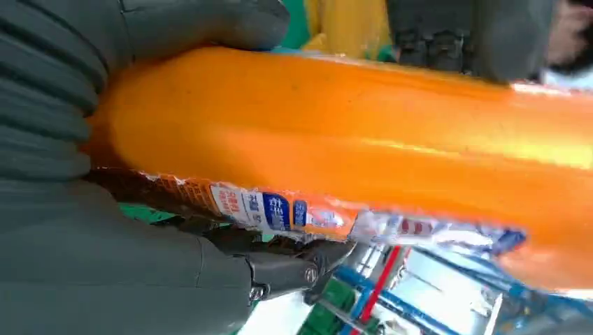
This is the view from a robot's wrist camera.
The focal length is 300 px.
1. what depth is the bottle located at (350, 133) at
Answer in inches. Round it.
Around 4 inches
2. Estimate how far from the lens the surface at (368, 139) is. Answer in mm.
Around 101 millimetres
